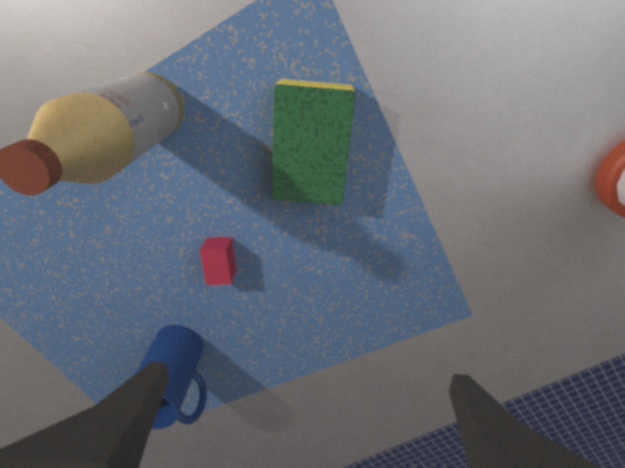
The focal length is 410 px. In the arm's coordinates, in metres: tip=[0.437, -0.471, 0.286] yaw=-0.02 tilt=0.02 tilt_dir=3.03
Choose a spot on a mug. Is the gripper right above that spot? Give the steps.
Mug: pixel (181, 368)
Going straight down, the gripper lands at: (322, 153)
Gap right in the image ≈ -0.154 m
Gap up in the image ≈ -0.262 m
Image right, in the arm's axes = (cos(yaw), sin(yaw)) = (cos(-0.02), sin(-0.02)) = (1.000, -0.020)
Image up, in the arm's axes = (-sin(yaw), cos(yaw)) = (0.020, 1.000)
Move = gap right · image right + gap up · image up = -0.154 · (1.000, -0.020) + (-0.262) · (0.020, 1.000) = (-0.159, -0.259) m
Goal = tip + move = (0.437, -0.471) + (-0.159, -0.259) = (0.278, -0.730) m
Distance to move = √((-0.159)² + (-0.259)²) = 0.304 m
Lined up (within 0.02 m)? 0.304 ≥ 0.02, so no
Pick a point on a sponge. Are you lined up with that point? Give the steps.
Sponge: pixel (311, 140)
Going straight down, the gripper lands at: (322, 153)
Gap right in the image ≈ -0.010 m
Gap up in the image ≈ 0.012 m
Image right, in the arm's axes = (cos(yaw), sin(yaw)) = (cos(-0.02), sin(-0.02)) = (1.000, -0.020)
Image up, in the arm's axes = (-sin(yaw), cos(yaw)) = (0.020, 1.000)
Move = gap right · image right + gap up · image up = -0.010 · (1.000, -0.020) + 0.012 · (0.020, 1.000) = (-0.010, 0.012) m
Goal = tip + move = (0.437, -0.471) + (-0.010, 0.012) = (0.427, -0.459) m
Distance to move = √((-0.010)² + 0.012²) = 0.016 m
Lined up (within 0.02 m)? 0.016 < 0.02, so yes
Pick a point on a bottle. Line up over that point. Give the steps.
Bottle: pixel (92, 134)
Going straight down, the gripper lands at: (322, 153)
Gap right in the image ≈ -0.148 m
Gap up in the image ≈ 0.040 m
Image right, in the arm's axes = (cos(yaw), sin(yaw)) = (cos(-0.02), sin(-0.02)) = (1.000, -0.020)
Image up, in the arm's axes = (-sin(yaw), cos(yaw)) = (0.020, 1.000)
Move = gap right · image right + gap up · image up = -0.148 · (1.000, -0.020) + 0.040 · (0.020, 1.000) = (-0.147, 0.043) m
Goal = tip + move = (0.437, -0.471) + (-0.147, 0.043) = (0.290, -0.428) m
Distance to move = √((-0.147)² + 0.043²) = 0.153 m
Lined up already (within 0.02 m)? 0.153 ≥ 0.02, so no
